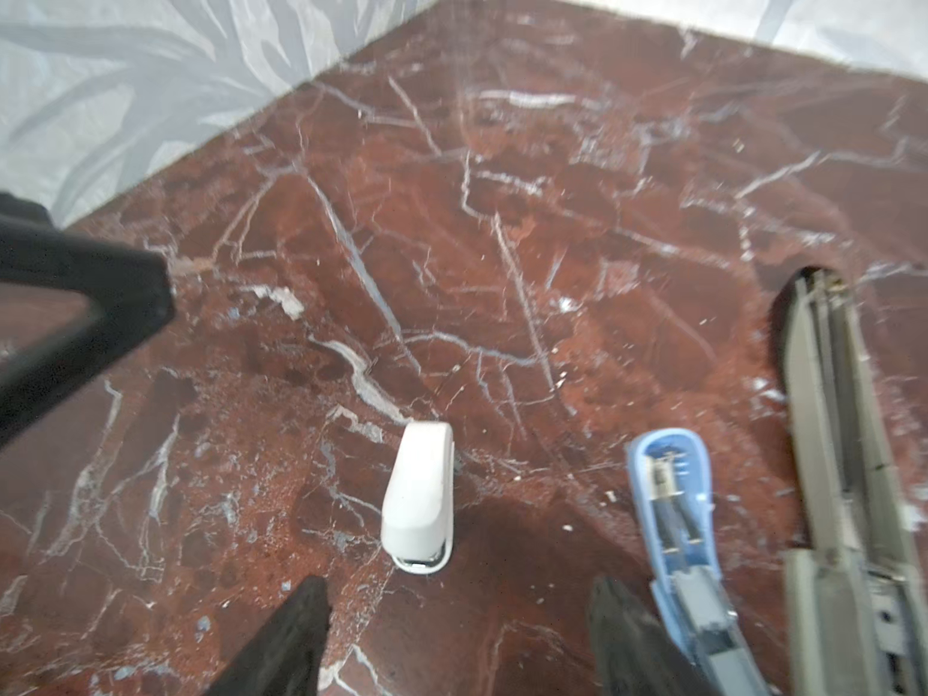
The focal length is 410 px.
To slide the light blue stapler at (677, 517) to the nearest side edge of the photo, which way should it move, left or right? Answer: Right.
Dragging the light blue stapler at (677, 517) to the right in the image: away from the centre or toward the centre? Answer: Away from the centre.
Suppose the long grey stapler at (839, 436) and the small white stapler at (419, 504) trade spots. Would the long grey stapler at (839, 436) then be the one farther left in the image? Answer: Yes.
If motion from the long grey stapler at (839, 436)'s position to the small white stapler at (419, 504)'s position continued one more equal step, would it end up to the left or right of the small white stapler at (419, 504)? Answer: Left.
